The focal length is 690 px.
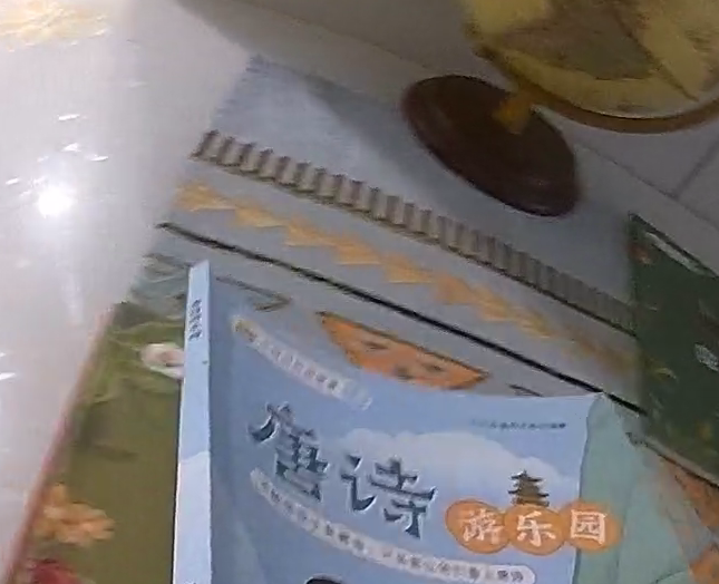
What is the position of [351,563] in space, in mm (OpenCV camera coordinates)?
(-1, 62, 148)

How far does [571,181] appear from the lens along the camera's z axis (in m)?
0.477

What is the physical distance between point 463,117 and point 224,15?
192 mm

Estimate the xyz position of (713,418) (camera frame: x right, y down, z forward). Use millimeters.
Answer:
(223, 64, 382)

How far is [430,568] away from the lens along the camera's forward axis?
16.1 centimetres

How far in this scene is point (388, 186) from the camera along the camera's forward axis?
39.5 cm

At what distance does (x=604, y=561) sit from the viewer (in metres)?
0.180

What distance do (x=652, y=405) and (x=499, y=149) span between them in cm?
19.1

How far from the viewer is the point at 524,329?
36.1cm

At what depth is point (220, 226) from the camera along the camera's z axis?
32.0 centimetres

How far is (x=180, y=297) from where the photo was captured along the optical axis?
281mm

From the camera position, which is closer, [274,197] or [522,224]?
[274,197]

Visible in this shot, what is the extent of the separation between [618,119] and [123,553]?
39.0cm

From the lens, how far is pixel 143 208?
0.311 meters

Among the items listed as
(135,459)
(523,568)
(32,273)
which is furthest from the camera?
(32,273)

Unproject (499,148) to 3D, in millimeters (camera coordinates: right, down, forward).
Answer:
(95, -99, 451)

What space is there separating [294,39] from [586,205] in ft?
0.799

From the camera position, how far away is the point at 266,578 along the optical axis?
12.9 centimetres

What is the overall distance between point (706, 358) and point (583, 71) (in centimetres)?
20.4

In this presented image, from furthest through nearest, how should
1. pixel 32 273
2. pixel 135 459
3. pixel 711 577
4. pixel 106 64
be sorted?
pixel 106 64 > pixel 711 577 > pixel 32 273 > pixel 135 459

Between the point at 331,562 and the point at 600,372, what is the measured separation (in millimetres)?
263

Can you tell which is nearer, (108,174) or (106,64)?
(108,174)
